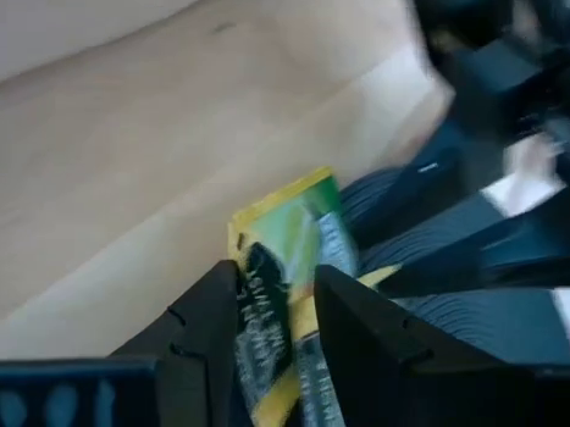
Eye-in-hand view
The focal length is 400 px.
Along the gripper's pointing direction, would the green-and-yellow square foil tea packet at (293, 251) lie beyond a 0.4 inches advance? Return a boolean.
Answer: true
